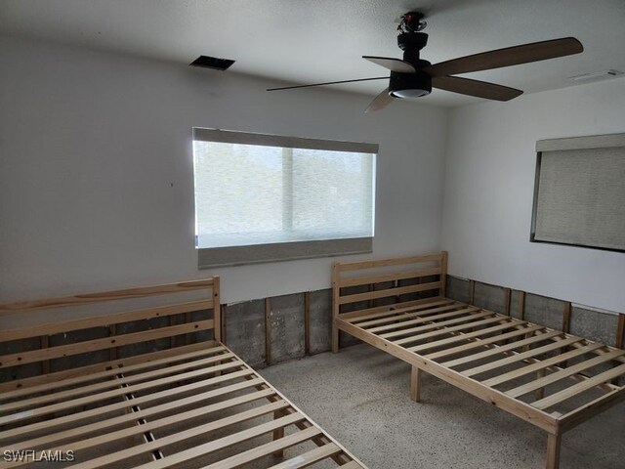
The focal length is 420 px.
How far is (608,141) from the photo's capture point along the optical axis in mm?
2932

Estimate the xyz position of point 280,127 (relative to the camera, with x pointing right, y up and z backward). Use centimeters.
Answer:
(-24, 82, -319)

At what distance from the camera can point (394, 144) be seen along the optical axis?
3826 mm

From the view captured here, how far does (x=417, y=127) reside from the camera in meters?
3.96

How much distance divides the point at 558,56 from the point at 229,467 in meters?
2.08

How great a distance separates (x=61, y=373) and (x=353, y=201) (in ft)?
8.04

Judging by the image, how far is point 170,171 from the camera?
109 inches

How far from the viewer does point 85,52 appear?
245 centimetres

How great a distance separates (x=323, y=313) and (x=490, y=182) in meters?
1.92

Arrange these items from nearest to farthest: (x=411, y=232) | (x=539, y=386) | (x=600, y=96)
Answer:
(x=539, y=386) → (x=600, y=96) → (x=411, y=232)

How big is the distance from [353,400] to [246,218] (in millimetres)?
1490

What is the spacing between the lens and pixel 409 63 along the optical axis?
192 cm

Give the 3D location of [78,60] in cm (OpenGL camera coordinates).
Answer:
(-137, 102, -243)

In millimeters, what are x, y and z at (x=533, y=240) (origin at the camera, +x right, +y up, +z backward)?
(1856, -53, -3488)

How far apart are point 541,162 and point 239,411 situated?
9.85 feet

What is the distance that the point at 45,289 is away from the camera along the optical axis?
2463 mm

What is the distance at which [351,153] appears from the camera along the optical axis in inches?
141

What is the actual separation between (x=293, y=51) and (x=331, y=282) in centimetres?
190

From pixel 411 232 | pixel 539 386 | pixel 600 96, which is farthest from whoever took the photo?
pixel 411 232

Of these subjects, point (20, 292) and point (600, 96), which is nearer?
point (20, 292)

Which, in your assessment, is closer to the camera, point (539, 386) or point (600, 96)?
point (539, 386)

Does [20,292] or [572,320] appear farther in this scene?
[572,320]

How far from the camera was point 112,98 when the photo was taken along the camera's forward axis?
2557 mm
